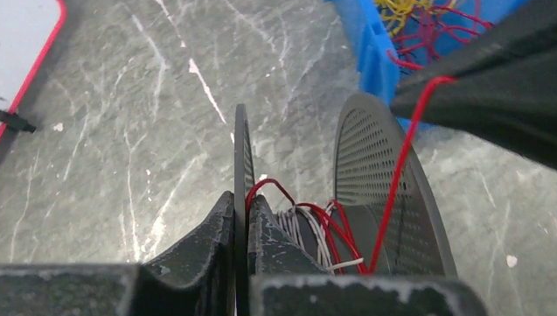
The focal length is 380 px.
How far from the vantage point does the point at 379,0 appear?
42.2 cm

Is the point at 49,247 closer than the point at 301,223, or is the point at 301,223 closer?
the point at 301,223

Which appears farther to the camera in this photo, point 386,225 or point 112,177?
point 112,177

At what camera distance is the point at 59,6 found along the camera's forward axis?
1.460 feet

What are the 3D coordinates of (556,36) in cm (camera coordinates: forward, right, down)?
(8.9, 6.4, -2.8)

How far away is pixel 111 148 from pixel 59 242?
116mm

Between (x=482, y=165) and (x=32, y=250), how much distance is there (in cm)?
47.9

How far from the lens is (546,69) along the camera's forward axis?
0.089 meters

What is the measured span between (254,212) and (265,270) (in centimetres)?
4.4

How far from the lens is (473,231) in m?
0.360

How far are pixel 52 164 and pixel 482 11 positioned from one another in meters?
0.500

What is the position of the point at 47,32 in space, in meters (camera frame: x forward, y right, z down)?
(0.439, -0.278, -0.150)

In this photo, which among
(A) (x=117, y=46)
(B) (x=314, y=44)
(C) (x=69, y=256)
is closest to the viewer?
(C) (x=69, y=256)

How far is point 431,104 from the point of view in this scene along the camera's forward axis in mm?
128

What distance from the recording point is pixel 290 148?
405 millimetres

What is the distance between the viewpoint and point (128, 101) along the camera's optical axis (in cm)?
44.4

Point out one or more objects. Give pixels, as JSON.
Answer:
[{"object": "red wire", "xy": [395, 181]}]

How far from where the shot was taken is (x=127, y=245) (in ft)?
1.277
